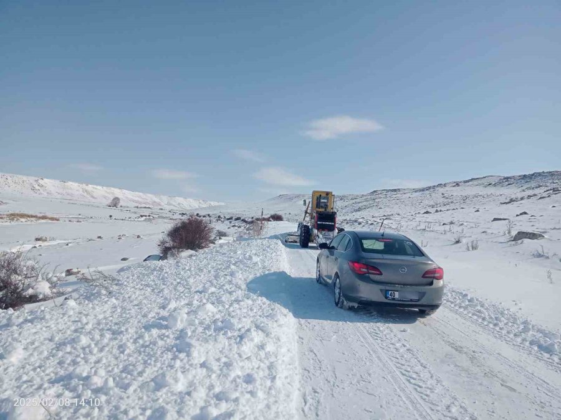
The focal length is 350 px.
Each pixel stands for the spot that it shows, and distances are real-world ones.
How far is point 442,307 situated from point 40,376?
7.38 m

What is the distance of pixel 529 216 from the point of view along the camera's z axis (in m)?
27.1

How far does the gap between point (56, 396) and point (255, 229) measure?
20.8 meters

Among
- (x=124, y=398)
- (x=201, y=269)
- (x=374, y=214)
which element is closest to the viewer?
(x=124, y=398)

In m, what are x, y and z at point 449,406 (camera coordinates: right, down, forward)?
(1.81, 2.12, 3.72)

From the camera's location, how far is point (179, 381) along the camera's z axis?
350 centimetres

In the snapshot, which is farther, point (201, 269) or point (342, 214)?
point (342, 214)

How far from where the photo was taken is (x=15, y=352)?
379 cm

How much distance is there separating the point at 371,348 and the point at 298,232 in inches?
771

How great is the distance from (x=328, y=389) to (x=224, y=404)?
1.30 metres

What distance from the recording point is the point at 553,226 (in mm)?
20969

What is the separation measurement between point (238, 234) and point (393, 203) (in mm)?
50649

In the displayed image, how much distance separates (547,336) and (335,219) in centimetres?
1377

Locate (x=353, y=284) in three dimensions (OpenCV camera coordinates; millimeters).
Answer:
(1374, 1416, 6547)

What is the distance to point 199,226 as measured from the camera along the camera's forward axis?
17.8 meters

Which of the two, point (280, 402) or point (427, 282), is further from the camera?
point (427, 282)

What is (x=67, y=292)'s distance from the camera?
8062mm

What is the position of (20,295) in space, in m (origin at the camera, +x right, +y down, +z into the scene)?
(-5.06, 1.68, 6.74)

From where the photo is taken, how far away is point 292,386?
3.87m

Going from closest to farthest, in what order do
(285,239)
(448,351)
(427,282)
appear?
(448,351) < (427,282) < (285,239)

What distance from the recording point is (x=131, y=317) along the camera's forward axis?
17.1 feet

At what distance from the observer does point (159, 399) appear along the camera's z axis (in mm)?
3227

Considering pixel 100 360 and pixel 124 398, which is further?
pixel 100 360
